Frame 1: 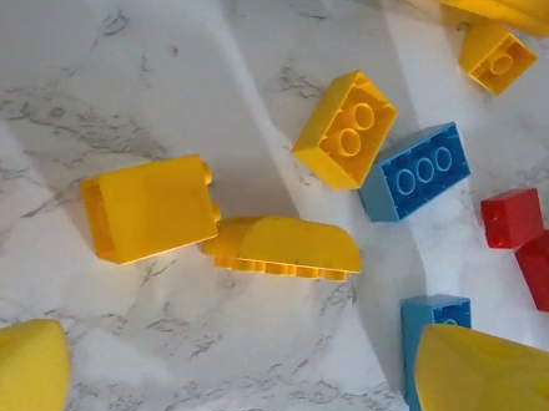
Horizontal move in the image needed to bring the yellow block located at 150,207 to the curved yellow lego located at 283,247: right.
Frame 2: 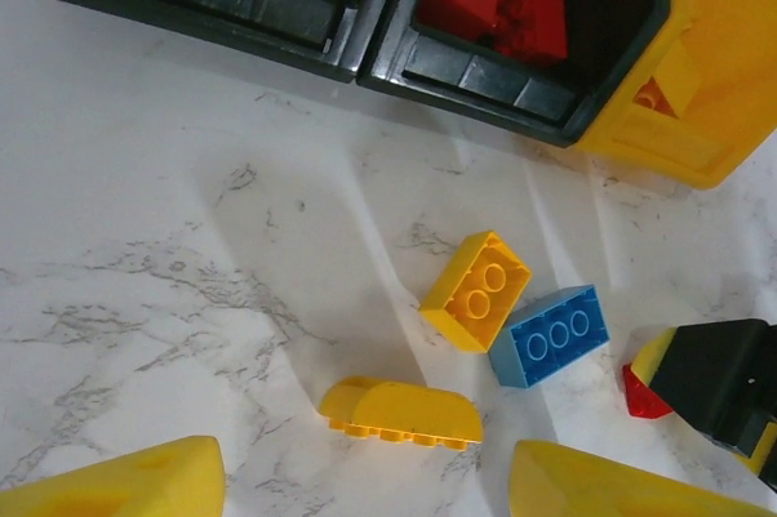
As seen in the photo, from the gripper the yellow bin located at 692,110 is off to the right.
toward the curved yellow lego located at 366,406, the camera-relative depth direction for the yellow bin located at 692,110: closer
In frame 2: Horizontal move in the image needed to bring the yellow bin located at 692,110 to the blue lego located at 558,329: left.
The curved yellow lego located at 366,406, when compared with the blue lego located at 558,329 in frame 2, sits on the left.
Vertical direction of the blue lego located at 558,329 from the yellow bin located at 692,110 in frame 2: down
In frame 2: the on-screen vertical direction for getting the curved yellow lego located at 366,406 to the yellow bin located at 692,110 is up
